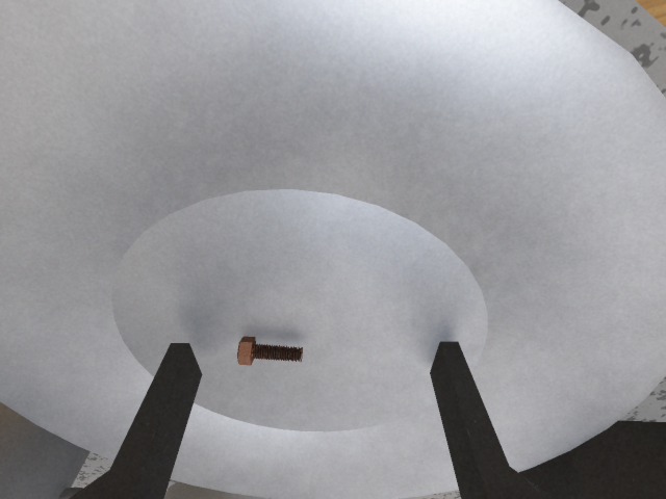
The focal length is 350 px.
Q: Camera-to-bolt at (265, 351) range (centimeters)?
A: around 11.3 cm
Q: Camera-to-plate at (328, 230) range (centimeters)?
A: around 8.9 cm
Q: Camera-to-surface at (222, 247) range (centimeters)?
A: around 9.4 cm
